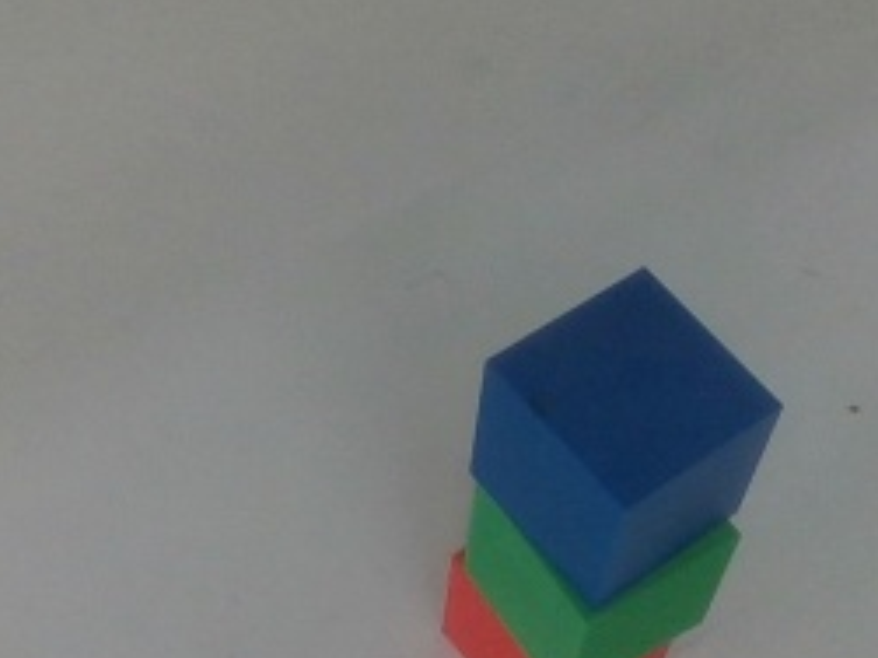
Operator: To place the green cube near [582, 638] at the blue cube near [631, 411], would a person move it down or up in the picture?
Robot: Up
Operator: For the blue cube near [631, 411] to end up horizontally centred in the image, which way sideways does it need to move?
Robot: Left
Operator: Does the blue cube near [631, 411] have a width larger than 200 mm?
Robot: No
